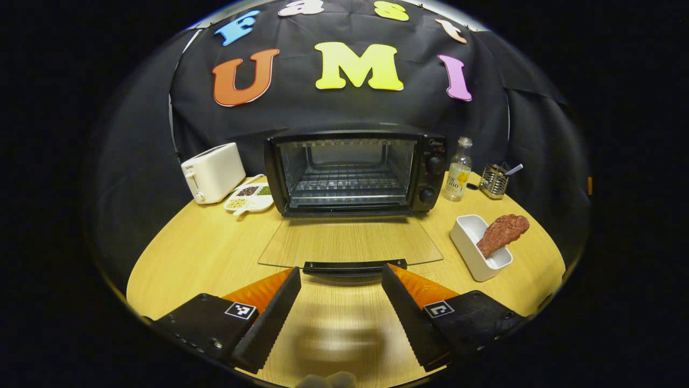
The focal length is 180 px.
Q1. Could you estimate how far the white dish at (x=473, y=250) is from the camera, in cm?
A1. Approx. 19 centimeters

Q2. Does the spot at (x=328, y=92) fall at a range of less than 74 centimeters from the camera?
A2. Yes

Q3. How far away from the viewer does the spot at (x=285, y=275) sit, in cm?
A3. Approx. 12 centimeters

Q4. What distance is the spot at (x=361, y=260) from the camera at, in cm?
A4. Approx. 25 centimeters

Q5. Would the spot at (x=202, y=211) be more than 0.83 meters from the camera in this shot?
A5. No

